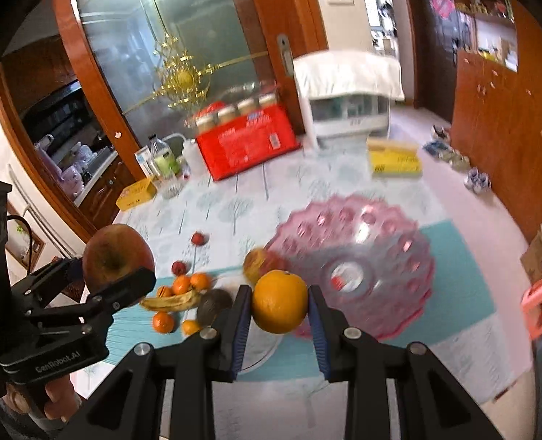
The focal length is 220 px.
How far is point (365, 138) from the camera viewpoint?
0.60 m

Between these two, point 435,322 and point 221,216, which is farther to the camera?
point 221,216

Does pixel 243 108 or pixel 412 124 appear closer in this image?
pixel 243 108

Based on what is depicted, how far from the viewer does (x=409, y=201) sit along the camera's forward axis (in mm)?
440

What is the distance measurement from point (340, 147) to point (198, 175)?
19.10 inches

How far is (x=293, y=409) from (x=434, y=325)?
0.26 m

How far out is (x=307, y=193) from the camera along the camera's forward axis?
54.0 cm

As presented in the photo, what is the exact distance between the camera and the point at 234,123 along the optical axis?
23.60 inches

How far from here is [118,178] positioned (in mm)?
1568

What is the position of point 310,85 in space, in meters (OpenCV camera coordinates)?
(0.093, -0.332, 0.465)

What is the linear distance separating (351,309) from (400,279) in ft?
0.31

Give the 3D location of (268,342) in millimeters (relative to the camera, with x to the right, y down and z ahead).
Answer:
(-5, 199, 323)

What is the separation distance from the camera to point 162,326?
348mm

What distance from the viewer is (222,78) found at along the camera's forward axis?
0.65 m

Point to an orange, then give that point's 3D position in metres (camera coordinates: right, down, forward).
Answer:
(280,300), at (0.004, 0.037, 0.098)

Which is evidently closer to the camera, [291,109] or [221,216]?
[221,216]

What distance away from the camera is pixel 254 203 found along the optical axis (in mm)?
565

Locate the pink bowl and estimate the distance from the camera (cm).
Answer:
(366, 270), 36.0 cm

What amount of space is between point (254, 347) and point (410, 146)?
561 millimetres
